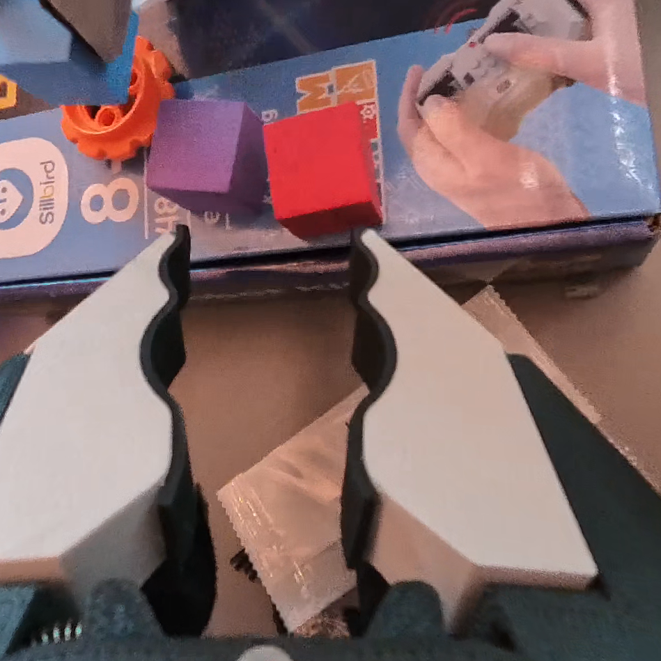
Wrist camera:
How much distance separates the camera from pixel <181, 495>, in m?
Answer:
I'd estimate 0.074 m.
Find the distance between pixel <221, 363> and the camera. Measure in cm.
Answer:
Around 22.2 cm.
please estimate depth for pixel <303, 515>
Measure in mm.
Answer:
I'd estimate 206 mm.
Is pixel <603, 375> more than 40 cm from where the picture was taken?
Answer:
No
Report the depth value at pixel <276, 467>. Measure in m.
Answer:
I'd say 0.211 m.
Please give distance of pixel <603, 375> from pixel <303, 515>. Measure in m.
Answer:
The distance is about 0.112 m.
